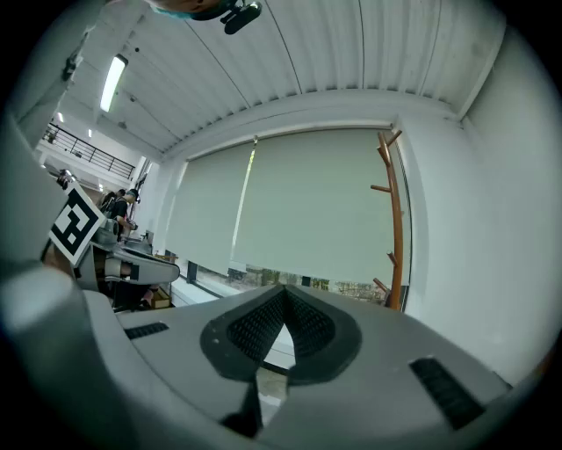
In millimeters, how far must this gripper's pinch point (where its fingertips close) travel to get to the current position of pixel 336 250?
1102

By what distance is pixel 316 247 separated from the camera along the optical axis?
1149mm

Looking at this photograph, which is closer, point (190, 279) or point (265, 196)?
point (265, 196)

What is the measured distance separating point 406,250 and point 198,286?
2455mm

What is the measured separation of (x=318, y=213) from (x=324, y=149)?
0.742 m

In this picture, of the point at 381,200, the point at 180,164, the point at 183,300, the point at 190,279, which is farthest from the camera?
the point at 180,164

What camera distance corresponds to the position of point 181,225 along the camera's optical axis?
6.224ft

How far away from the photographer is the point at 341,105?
1156 millimetres

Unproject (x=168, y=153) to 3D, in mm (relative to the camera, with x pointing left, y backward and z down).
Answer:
(2675, -2286, -1576)

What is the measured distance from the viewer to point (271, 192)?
1426mm

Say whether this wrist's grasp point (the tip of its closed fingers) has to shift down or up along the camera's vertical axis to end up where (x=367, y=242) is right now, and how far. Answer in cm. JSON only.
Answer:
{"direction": "down", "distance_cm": 12.3}

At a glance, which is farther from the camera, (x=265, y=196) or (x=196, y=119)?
(x=196, y=119)

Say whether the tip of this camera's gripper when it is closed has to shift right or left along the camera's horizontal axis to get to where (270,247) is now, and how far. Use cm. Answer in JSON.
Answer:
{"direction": "left", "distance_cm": 13.1}

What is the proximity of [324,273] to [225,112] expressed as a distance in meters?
2.549

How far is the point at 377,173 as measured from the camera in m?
1.105

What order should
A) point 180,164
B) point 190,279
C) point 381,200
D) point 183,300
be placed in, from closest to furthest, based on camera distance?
point 381,200
point 183,300
point 190,279
point 180,164

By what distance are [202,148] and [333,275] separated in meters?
2.776

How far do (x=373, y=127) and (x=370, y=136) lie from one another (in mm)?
158

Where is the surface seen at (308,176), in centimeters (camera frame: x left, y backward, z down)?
(-25.7, -132.9, -47.2)

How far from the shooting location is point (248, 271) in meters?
1.631

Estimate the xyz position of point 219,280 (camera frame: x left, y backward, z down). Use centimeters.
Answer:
(92.9, -172.8, 86.2)

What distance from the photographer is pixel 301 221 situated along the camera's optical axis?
1.247 meters

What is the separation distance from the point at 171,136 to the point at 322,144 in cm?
298.2

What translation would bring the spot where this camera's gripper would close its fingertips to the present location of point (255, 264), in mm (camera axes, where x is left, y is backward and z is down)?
(278, -1194, 390)

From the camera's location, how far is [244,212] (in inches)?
58.63

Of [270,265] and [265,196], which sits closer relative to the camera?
[270,265]

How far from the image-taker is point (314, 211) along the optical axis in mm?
1228
